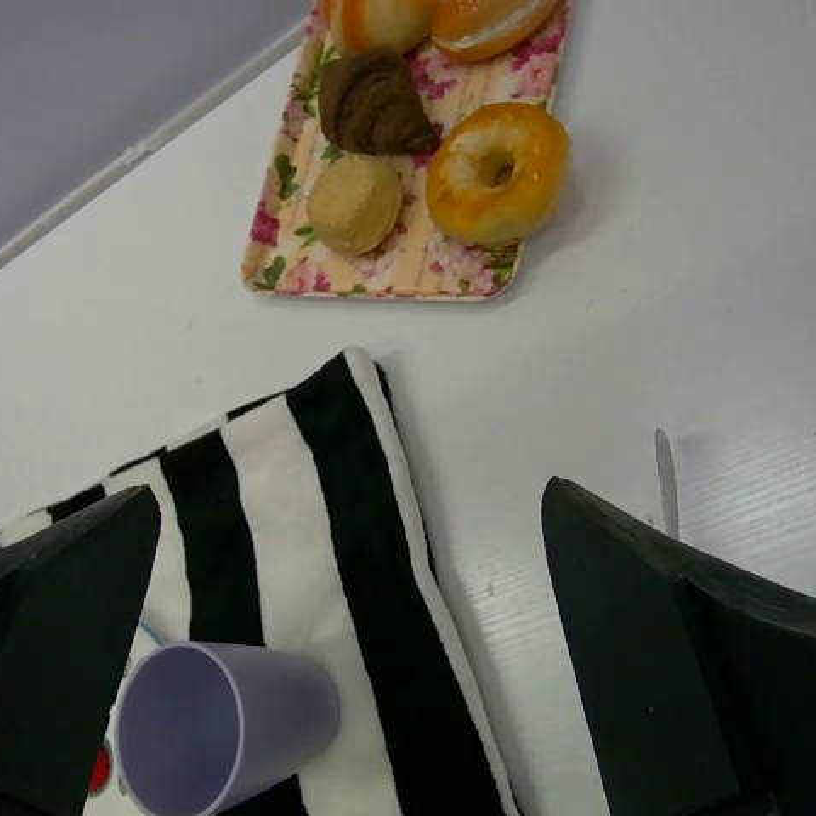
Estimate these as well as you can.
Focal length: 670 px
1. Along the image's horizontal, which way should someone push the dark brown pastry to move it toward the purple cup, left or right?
Left.
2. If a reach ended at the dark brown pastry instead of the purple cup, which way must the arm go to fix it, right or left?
Left.
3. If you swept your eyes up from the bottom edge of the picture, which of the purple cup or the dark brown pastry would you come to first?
The purple cup.
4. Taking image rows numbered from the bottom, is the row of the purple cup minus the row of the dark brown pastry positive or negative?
Negative.
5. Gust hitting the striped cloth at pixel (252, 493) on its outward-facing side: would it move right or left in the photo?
Right.
